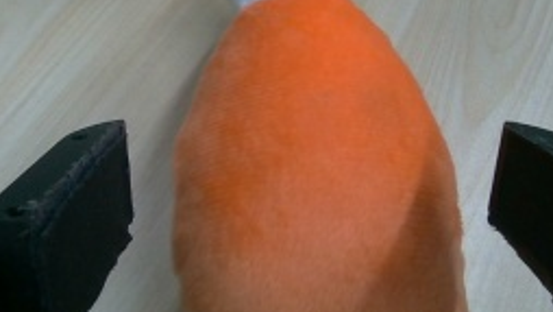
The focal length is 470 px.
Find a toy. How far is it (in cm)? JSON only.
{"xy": [321, 206], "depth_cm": 10.1}
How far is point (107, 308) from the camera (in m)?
0.132
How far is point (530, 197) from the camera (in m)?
0.085
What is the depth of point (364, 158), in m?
0.106
